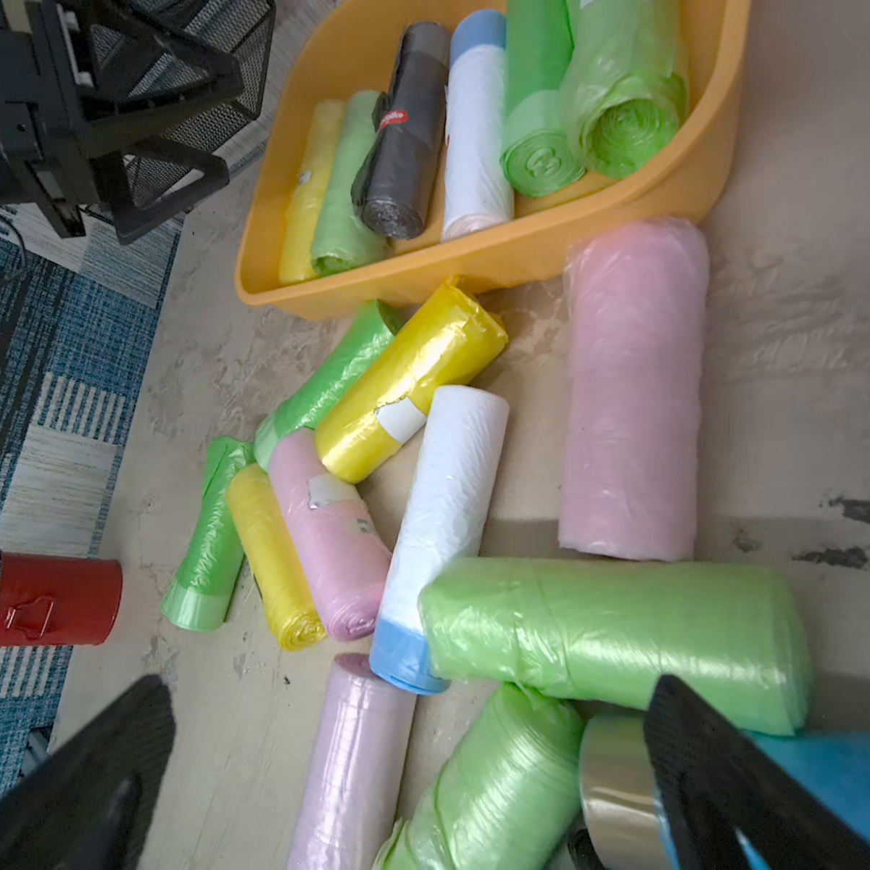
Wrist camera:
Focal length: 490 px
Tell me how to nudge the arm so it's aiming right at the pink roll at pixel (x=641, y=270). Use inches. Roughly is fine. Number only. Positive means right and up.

[4, 2]

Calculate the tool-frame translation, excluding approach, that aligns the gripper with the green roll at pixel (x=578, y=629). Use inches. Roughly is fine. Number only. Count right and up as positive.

[2, -2]

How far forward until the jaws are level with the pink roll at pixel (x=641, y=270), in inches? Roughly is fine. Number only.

6

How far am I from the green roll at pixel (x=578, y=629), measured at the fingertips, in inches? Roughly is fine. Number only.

4

